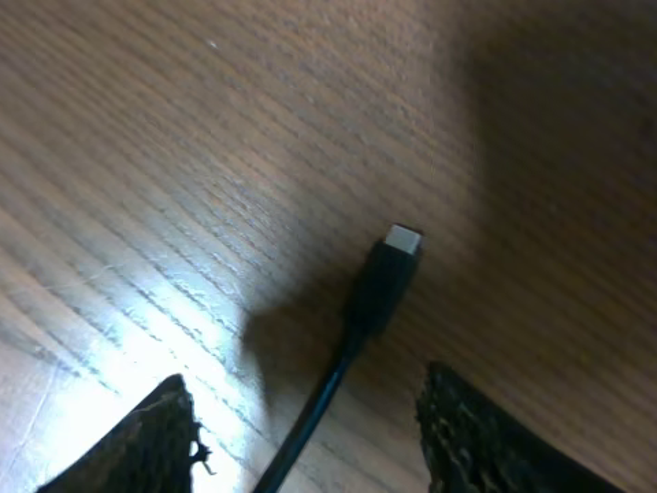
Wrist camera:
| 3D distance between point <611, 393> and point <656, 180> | 2.3 inches |
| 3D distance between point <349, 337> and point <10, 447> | 4.1 inches |
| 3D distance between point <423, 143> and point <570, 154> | 1.5 inches |
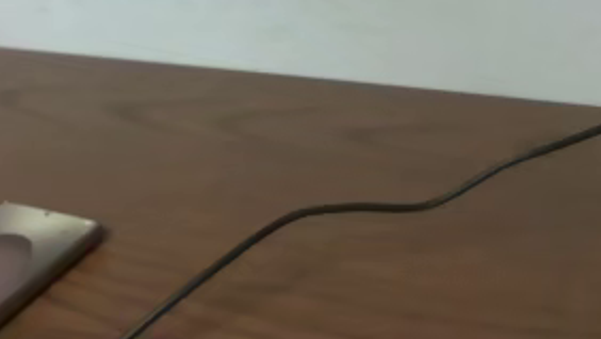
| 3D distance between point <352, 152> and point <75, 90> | 10.5 inches |
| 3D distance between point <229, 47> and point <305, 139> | 6.4 inches |
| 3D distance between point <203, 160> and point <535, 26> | 11.4 inches |
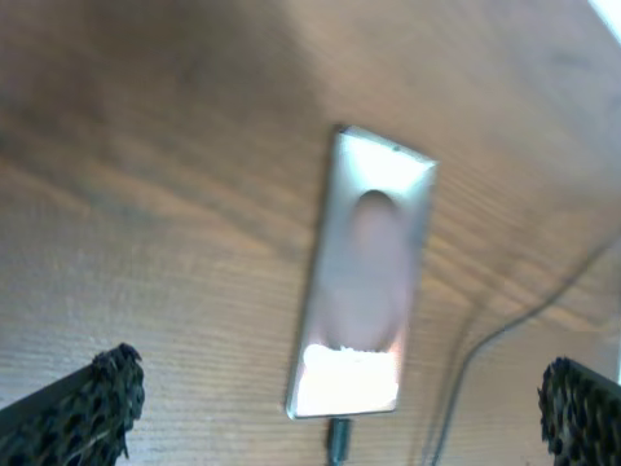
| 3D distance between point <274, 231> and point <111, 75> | 4.0 inches |
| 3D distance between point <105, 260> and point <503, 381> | 12.5 inches |
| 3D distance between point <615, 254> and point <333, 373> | 16.5 inches |
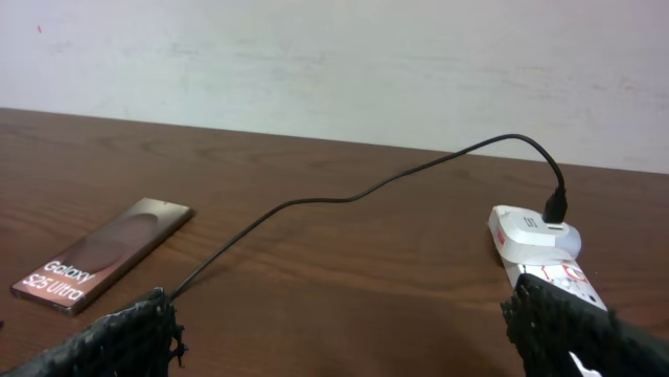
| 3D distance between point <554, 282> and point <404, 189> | 8.5 inches |
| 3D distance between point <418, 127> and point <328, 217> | 10.5 inches |
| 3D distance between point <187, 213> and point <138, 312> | 14.0 inches |
